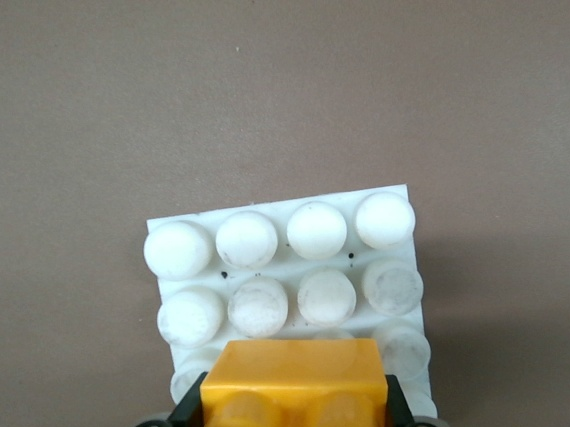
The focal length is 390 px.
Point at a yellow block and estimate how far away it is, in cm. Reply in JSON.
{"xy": [287, 402], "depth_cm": 12.4}
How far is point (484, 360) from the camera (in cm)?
21.0
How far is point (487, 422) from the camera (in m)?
0.213
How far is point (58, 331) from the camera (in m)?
0.192
